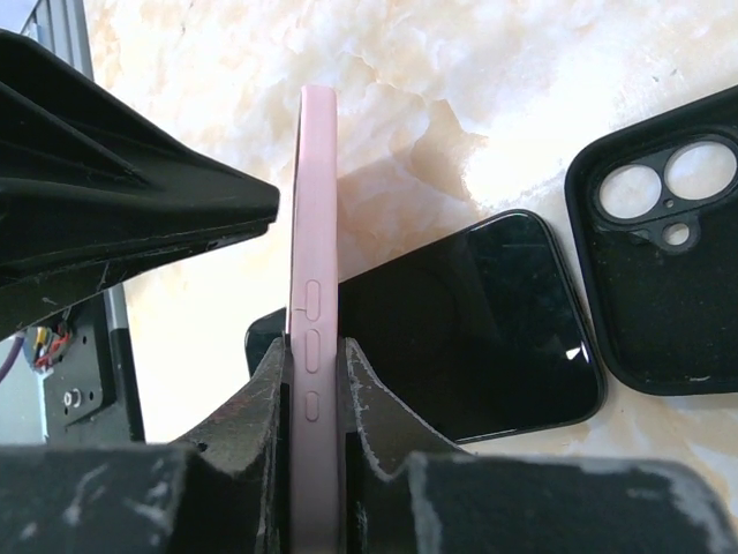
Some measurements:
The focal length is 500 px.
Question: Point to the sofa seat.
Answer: sofa seat not visible

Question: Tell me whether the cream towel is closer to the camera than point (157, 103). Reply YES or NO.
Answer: cream towel not found

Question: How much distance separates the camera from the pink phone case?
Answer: 15.3 centimeters

